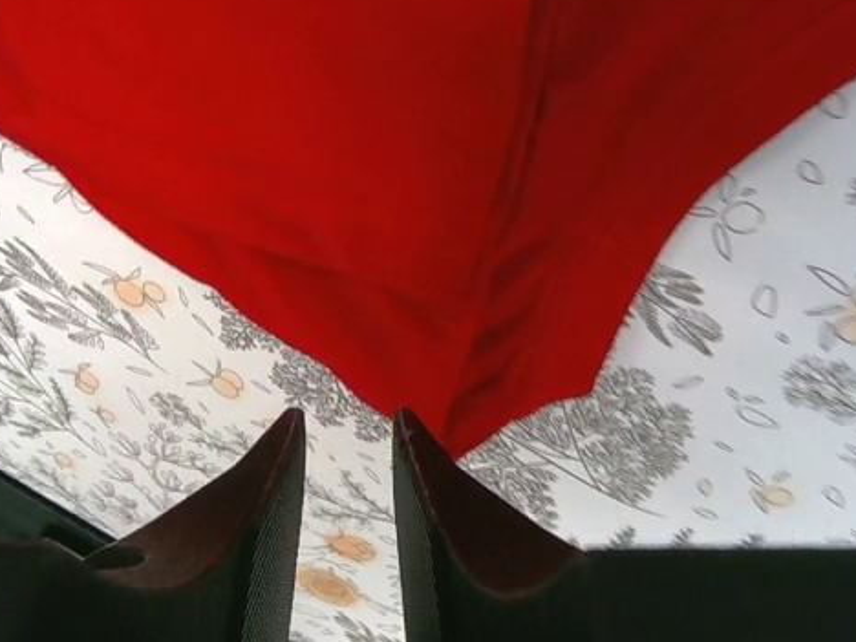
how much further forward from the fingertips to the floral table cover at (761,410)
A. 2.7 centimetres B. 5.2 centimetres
A
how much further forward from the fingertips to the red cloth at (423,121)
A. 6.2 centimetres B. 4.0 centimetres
A
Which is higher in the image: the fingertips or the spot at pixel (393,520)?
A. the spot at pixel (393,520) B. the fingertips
B
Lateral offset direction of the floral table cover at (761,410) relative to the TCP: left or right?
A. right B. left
A
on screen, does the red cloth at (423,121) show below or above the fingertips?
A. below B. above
B
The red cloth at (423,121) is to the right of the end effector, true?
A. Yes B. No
A
